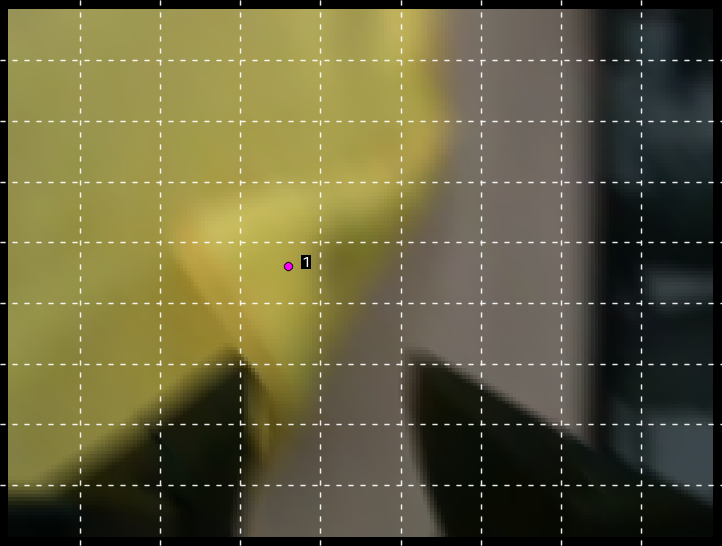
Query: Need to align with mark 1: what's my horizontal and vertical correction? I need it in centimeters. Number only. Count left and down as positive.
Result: (1.1, -1.2)
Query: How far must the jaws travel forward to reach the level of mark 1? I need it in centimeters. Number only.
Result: 3.8
